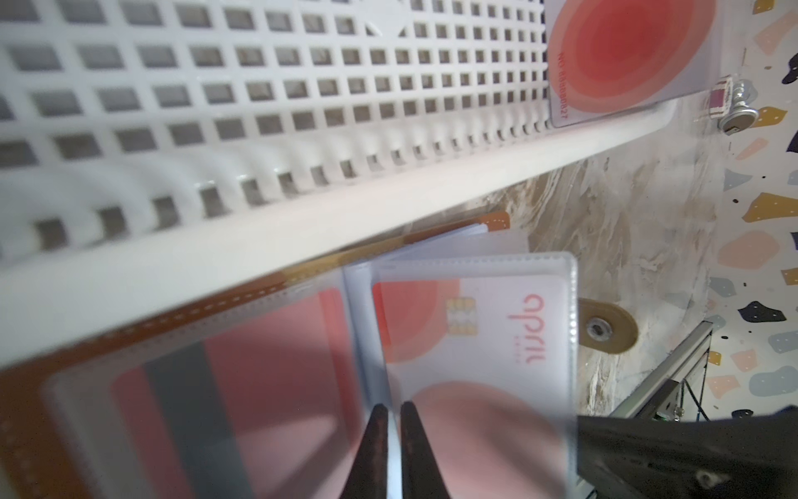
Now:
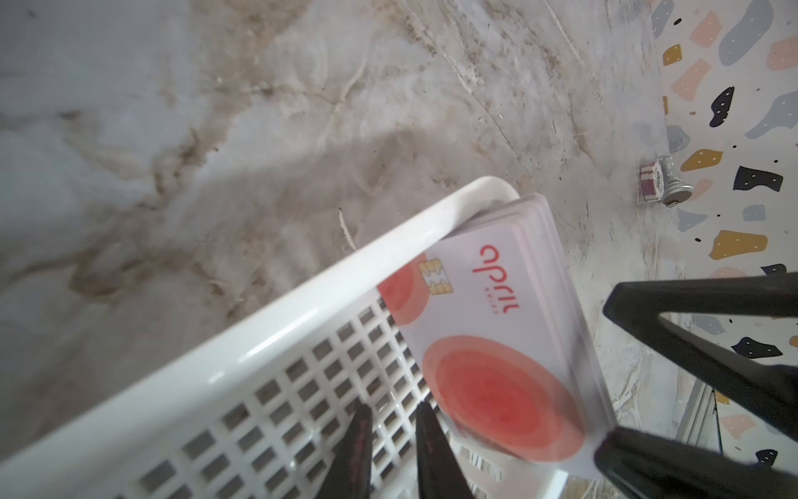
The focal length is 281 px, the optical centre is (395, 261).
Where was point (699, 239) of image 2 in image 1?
[737, 200]
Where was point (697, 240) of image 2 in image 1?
[735, 201]
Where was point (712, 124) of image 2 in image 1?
[784, 80]
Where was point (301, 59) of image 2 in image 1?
out of view
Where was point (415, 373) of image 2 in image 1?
[541, 42]
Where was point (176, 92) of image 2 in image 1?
out of view
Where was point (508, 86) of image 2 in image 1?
out of view
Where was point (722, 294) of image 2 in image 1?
moved
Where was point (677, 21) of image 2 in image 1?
out of view
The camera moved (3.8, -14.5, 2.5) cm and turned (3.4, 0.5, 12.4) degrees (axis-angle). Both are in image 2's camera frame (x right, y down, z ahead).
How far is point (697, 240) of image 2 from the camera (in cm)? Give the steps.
Match in image 1: (735, 201)
Lens distortion: small
With the camera's turn undone = (735, 201) rotated by (-3.4, -0.5, -12.4) degrees = (705, 150)
Shift in y = 150 - 240 = -90 px
Pixels from centre = 150 - 261 = -111 px
Depth = (focal length × move down - pixels from centre × move ahead) / shift = (281 × (-14.5) - (-111) × 2.5) / (-90) = (-4074.5 - (-277.5)) / (-90) = -3797 / (-90) = 42.2 cm
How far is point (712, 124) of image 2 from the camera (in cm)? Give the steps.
Match in image 1: (784, 80)
Lens distortion: small, but non-square pixels can throw off triangulation
Depth ≈ 39.0 cm
